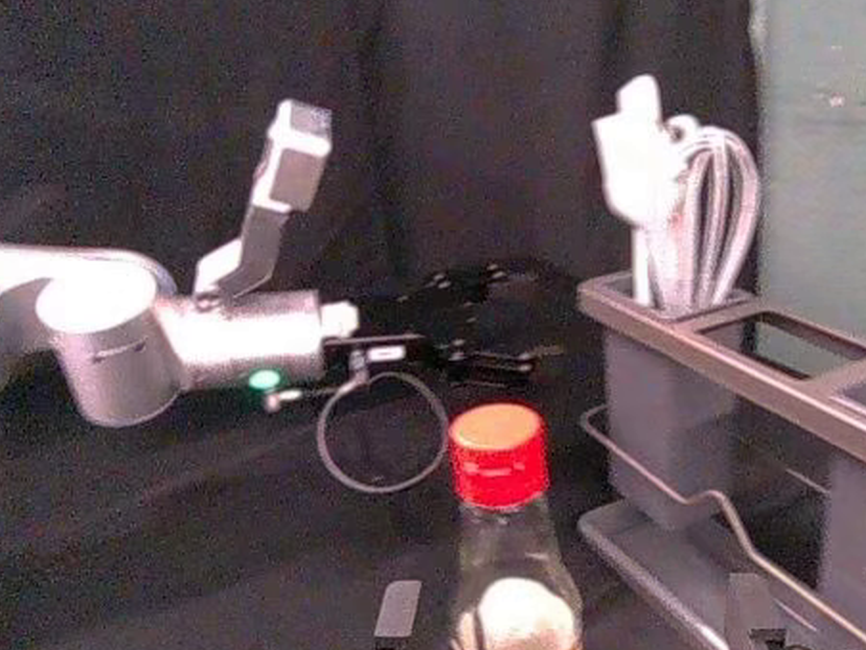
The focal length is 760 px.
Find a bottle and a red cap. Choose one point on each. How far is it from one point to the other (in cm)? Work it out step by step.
Bottle: at (518, 601), depth ~ 24.6 cm
Red cap: at (497, 445), depth ~ 23.2 cm
Offset across the image ~ 5.4 cm
Depth offset = 24.6 - 23.2 = 1.4 cm
Total distance = sqrt(offset across the image**2 + depth offset**2) = sqrt(5.4**2 + 1.4**2) = 5.6 cm
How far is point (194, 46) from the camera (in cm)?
75.1
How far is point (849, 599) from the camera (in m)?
0.288
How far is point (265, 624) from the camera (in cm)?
41.1
